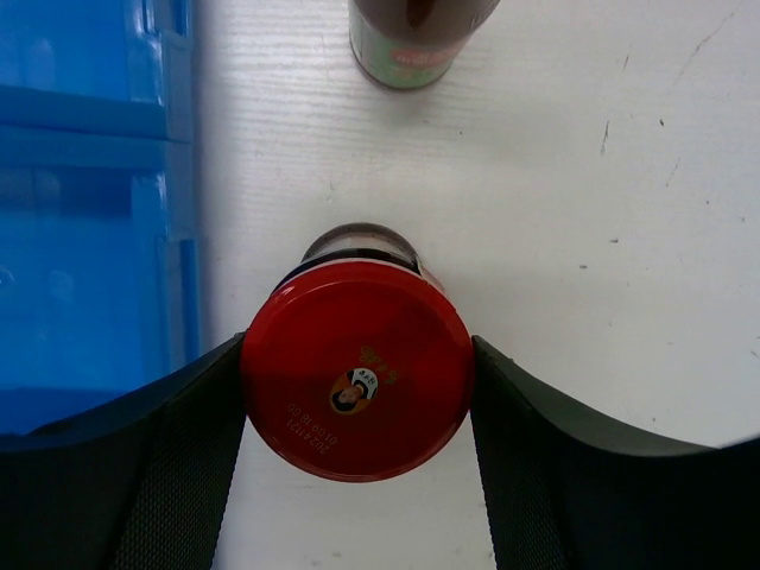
Any idea how wide the binned red-lidded jar is?
A) 0.225 m
B) 0.121 m
C) 0.065 m
D) 0.035 m
C
Pick the farther one: the blue bin located at 99,228 or the dark bottle.
A) the blue bin
B) the dark bottle
A
Work out how far the binned red-lidded jar is from the camera's viewpoint.
A) 0.062 m
B) 0.125 m
B
